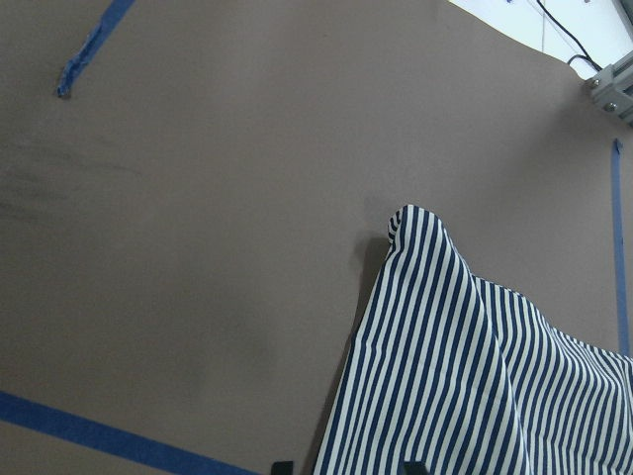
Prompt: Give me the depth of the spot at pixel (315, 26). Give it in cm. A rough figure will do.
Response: 33

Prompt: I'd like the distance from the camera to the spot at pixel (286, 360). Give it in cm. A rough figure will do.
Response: 24

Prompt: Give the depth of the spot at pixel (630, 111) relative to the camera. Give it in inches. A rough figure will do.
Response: 16

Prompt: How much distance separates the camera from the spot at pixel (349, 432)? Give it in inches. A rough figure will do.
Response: 9

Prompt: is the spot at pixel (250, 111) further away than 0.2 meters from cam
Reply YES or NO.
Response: YES

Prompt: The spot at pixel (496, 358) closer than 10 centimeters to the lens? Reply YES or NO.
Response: NO

